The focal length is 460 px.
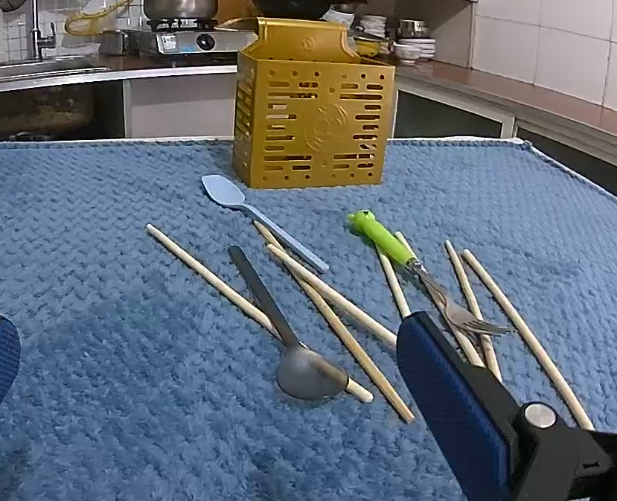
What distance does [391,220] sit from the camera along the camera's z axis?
0.420 metres

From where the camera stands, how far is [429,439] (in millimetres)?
210

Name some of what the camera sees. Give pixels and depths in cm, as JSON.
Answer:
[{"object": "dark metal spoon", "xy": [284, 330], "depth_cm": 26.5}, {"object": "light blue spoon", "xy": [258, 217], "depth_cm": 38.0}, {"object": "green-handled fork", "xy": [418, 271], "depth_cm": 33.2}, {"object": "yellow slotted utensil holder", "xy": [315, 115], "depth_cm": 43.3}, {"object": "stove", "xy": [194, 43], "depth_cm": 117.9}]

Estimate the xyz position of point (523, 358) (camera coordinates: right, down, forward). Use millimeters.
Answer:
(143, 72, 272)

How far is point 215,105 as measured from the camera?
4.235 ft

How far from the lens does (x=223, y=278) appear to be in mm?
312

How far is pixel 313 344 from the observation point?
264 millimetres

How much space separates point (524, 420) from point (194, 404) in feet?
0.568

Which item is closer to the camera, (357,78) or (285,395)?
(285,395)

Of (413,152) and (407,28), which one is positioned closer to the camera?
(413,152)

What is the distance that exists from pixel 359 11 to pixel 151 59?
116.9 cm

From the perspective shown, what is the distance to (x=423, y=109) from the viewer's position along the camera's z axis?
4.714ft

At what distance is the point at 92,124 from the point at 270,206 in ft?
3.484

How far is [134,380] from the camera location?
21.9 cm

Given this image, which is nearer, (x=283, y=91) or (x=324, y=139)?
(x=283, y=91)

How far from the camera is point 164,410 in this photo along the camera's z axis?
206 mm

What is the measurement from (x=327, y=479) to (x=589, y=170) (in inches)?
44.85

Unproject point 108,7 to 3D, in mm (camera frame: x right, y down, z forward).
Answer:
(-703, -888, 1386)
